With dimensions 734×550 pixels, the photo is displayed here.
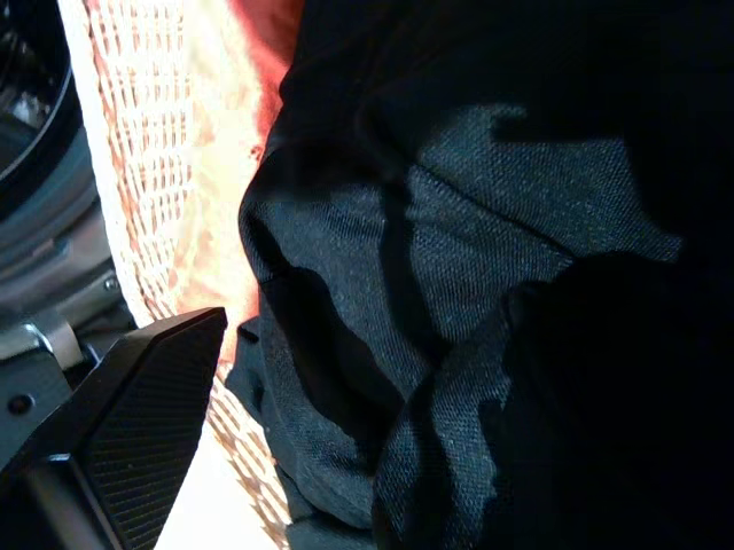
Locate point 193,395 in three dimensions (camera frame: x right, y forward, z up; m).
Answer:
(-0.035, 0.092, -0.024)

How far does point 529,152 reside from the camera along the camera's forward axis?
0.223 ft

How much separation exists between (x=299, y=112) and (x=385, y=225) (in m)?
0.05

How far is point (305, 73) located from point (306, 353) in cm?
7.1

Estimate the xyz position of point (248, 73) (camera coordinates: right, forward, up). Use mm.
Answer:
(-37, 141, 65)

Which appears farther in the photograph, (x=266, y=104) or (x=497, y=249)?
(x=266, y=104)

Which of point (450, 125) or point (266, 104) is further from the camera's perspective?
point (266, 104)

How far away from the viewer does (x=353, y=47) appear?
0.10 meters

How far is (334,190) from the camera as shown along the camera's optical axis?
0.09 metres

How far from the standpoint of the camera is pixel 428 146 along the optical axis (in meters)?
0.08

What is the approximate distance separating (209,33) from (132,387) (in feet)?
0.41

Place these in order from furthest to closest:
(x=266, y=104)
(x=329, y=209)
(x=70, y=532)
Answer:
(x=266, y=104) > (x=329, y=209) > (x=70, y=532)

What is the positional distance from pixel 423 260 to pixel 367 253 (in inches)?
0.48

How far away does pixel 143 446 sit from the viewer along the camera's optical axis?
7.4cm

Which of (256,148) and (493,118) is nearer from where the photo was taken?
(493,118)

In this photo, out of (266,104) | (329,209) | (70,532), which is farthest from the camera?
(266,104)

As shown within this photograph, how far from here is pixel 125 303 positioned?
27.0 centimetres

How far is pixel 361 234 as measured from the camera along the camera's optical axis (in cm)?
8.5

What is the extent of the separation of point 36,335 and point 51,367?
0.02m

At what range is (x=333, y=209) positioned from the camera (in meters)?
0.09

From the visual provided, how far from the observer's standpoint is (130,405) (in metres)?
0.07

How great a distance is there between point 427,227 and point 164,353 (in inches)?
2.07

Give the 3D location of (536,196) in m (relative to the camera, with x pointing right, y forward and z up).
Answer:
(0.026, 0.068, 0.013)
